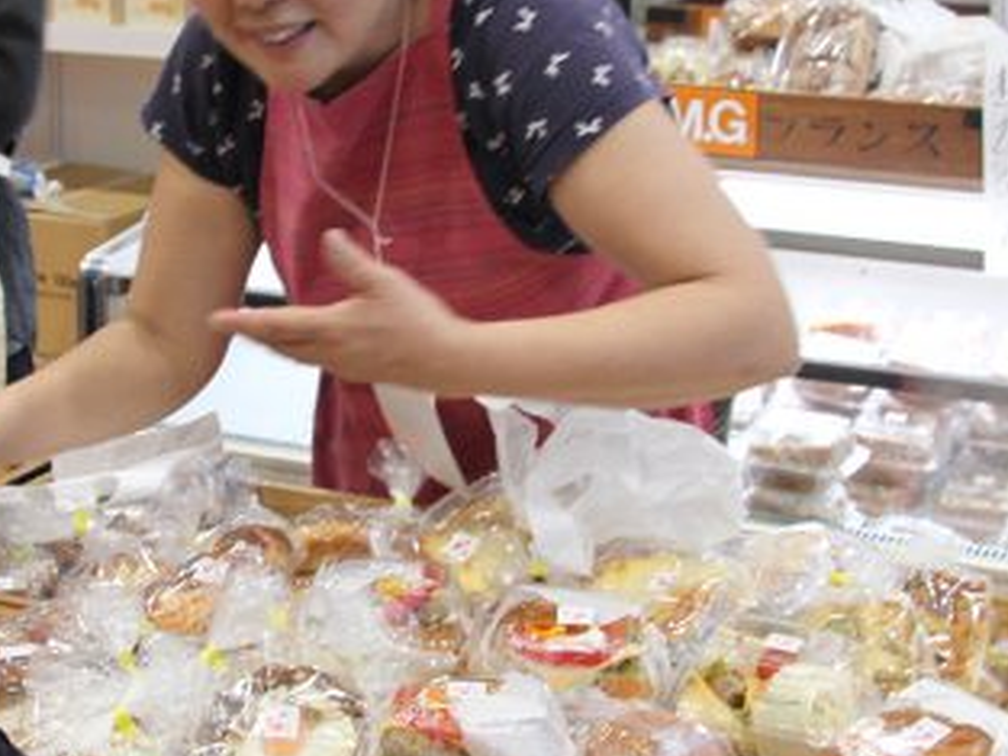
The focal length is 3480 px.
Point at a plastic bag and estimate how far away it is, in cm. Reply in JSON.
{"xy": [613, 480], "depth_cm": 246.7}
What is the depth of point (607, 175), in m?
2.425
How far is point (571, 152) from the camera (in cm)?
244.3
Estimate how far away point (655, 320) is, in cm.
238.0
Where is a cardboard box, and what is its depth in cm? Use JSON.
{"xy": [75, 239], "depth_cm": 453.2}
